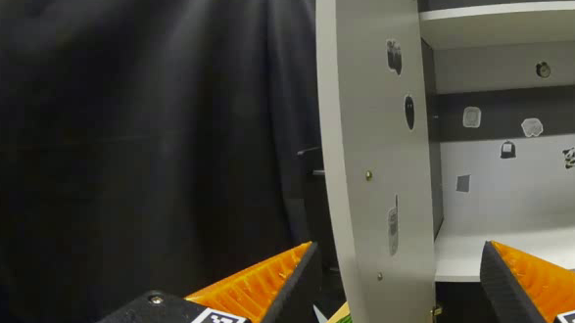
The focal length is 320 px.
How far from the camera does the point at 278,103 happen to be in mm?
798

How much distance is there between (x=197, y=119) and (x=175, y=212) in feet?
0.717

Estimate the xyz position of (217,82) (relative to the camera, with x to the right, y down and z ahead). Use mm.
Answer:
(-167, -191, 685)

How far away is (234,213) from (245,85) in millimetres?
339

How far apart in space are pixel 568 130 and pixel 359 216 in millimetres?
577

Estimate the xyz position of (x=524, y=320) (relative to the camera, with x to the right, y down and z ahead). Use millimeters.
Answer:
(66, 64, 68)

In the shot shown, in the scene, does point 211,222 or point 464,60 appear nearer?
point 464,60

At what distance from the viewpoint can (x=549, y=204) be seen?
1.618ft

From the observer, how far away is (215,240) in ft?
2.185

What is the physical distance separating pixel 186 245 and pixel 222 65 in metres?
0.448

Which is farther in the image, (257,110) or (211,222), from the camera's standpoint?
(257,110)

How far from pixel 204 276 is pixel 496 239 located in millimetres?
589

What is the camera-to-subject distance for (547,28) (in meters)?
0.325

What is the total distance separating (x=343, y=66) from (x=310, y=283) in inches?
5.35

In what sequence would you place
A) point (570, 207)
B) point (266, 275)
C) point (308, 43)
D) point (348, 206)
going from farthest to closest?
point (308, 43), point (570, 207), point (348, 206), point (266, 275)

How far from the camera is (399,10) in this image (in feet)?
0.892

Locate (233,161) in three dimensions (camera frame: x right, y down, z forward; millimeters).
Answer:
(-126, 4, 719)

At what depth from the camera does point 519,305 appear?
0.074 meters

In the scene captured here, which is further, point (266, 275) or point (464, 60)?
point (464, 60)

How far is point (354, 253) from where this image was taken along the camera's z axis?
0.625 ft

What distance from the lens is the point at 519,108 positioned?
494 millimetres

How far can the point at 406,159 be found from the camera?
28.4cm

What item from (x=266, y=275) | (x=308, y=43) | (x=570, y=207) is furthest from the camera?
(x=308, y=43)
